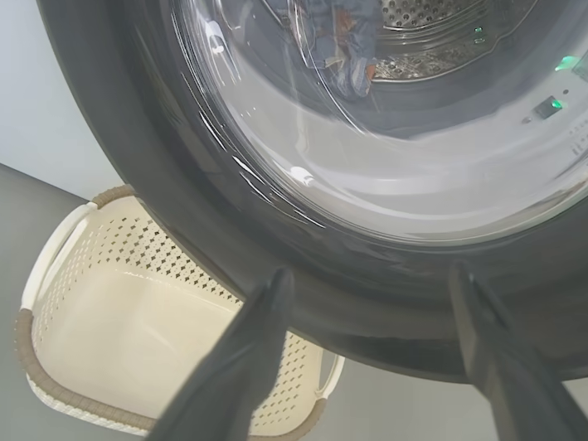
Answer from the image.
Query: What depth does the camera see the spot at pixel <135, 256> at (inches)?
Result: Its depth is about 20.5 inches.
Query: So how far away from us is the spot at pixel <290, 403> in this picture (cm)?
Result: Somewhere near 46.1 centimeters.
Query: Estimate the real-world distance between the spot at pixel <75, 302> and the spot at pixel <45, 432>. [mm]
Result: 124 millimeters
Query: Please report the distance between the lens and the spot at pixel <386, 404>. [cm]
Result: Estimated at 63.0 centimeters.
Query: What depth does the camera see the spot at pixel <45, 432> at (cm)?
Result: Roughly 42.6 centimeters.
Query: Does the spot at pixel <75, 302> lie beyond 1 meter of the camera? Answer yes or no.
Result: No
